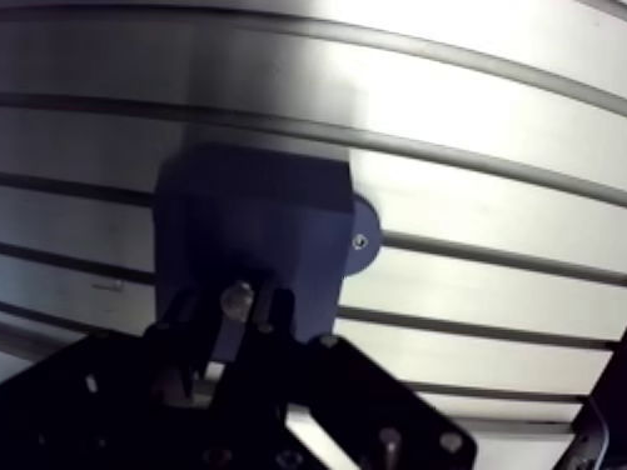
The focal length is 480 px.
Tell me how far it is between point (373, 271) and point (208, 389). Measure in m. Approximately 0.140m
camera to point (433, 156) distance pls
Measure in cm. Approximately 23.6cm
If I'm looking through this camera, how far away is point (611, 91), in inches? Approximately 8.1in
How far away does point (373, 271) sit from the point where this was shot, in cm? Approximately 25.9cm
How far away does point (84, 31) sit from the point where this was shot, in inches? Approximately 8.3in
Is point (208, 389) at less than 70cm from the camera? Yes
